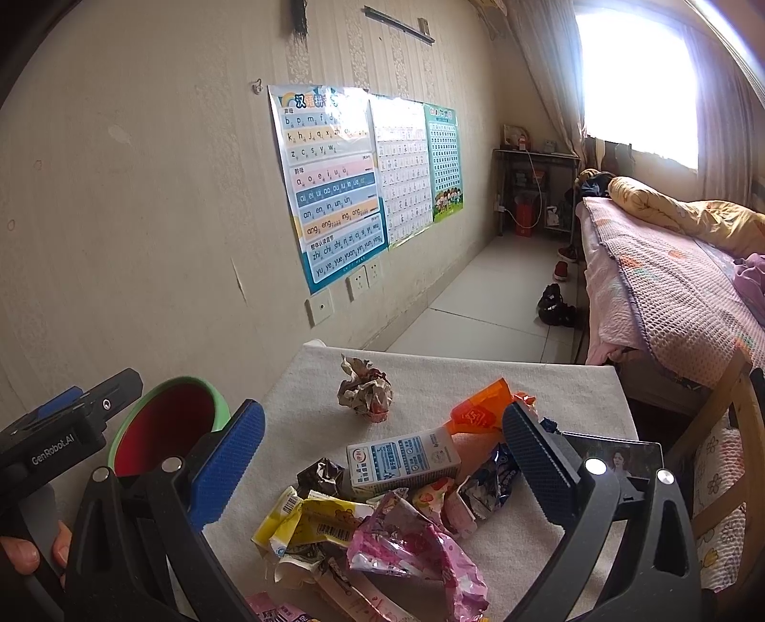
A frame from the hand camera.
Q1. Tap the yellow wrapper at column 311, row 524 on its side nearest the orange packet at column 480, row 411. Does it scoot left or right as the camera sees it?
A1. left

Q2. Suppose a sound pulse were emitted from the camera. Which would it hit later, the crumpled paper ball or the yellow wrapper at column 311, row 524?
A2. the crumpled paper ball

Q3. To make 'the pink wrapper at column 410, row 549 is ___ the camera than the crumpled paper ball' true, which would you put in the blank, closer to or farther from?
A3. closer to

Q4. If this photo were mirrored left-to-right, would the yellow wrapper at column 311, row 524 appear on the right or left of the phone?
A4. right

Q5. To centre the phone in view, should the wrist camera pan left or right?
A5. right

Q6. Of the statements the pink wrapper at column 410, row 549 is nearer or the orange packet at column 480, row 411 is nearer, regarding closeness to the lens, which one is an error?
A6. the orange packet is nearer

